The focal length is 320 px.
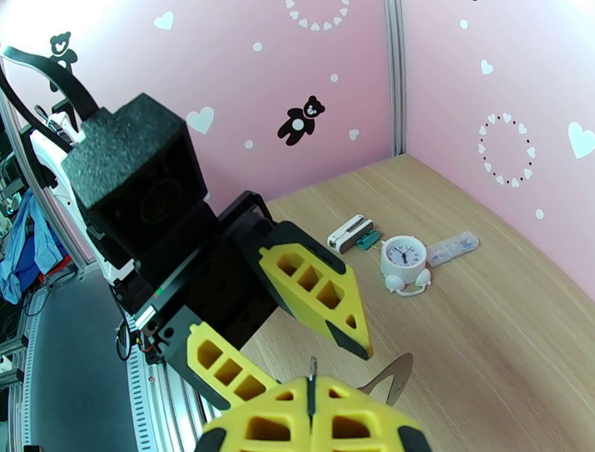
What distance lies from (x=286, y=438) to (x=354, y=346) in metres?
0.06

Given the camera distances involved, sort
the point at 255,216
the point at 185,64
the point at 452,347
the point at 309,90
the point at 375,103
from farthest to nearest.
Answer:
the point at 375,103, the point at 309,90, the point at 185,64, the point at 452,347, the point at 255,216

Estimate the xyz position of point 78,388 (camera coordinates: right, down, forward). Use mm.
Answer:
(-438, 315, 427)

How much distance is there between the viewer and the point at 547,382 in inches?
12.46

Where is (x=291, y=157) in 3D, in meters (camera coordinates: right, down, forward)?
(-0.016, -0.189, 0.855)

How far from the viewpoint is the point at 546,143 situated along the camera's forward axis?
1.471 ft

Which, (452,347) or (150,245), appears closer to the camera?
(150,245)

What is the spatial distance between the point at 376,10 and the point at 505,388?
37.08 inches

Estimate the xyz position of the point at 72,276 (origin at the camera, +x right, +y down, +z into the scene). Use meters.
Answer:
(-0.636, 0.137, 0.695)

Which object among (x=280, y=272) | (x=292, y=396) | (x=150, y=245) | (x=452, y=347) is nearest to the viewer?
(x=292, y=396)

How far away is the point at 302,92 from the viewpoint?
2.528 feet

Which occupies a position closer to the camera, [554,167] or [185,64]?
[554,167]

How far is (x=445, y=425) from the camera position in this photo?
32.7 centimetres

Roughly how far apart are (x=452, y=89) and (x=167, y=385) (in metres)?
0.89

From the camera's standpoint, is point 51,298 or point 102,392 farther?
point 51,298

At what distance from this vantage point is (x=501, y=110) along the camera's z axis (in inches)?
21.22

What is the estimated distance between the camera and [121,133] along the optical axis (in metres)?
0.09

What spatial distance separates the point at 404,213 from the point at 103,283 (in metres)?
0.75

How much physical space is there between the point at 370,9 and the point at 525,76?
47.9 centimetres

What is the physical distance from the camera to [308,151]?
2.838ft

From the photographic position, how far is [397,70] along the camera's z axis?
810mm

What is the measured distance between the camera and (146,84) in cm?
60.6

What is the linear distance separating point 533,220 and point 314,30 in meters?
0.70
